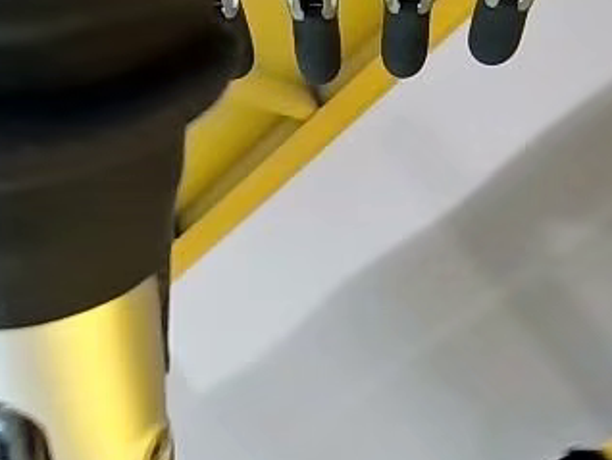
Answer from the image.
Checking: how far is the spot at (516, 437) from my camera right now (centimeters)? 63.1
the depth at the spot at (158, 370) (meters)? 0.092
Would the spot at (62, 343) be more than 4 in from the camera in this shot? no
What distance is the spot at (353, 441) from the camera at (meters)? 0.710
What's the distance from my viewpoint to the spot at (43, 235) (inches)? 2.6
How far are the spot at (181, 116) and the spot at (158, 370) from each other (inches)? 1.7
